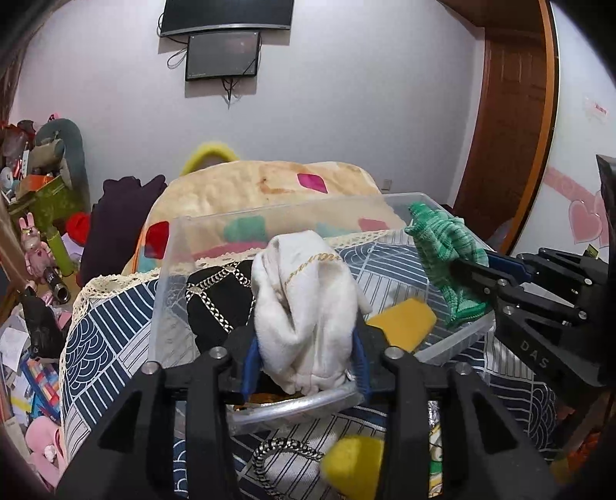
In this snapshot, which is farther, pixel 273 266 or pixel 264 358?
pixel 273 266

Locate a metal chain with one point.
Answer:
(279, 444)

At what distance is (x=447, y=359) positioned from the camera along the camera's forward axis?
148 mm

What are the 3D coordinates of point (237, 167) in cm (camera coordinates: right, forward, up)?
(-21.0, 65.5, 24.4)

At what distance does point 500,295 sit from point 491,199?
2082mm

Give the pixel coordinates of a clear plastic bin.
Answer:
[269,215]

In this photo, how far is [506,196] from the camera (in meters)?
1.372

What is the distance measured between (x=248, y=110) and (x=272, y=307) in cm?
137.7

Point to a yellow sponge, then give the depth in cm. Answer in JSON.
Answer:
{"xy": [400, 319], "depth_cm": 15.5}

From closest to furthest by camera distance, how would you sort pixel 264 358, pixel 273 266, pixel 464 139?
pixel 264 358 < pixel 273 266 < pixel 464 139

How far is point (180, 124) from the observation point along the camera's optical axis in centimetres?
106.7

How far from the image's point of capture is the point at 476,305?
12.3cm

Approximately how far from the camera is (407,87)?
1.287 metres

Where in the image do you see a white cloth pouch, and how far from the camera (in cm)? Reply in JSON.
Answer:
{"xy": [304, 300], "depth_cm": 9.4}

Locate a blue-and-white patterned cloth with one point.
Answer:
(104, 346)

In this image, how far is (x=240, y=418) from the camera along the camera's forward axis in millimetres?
70

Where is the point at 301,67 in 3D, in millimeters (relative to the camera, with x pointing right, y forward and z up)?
(-41, 1071, 1049)

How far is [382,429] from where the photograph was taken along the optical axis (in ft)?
0.389

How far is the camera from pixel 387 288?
0.221 m

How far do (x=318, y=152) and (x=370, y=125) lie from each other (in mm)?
419

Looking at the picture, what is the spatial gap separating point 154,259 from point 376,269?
45.7cm

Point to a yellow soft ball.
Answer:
[354, 469]

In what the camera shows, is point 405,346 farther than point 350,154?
No
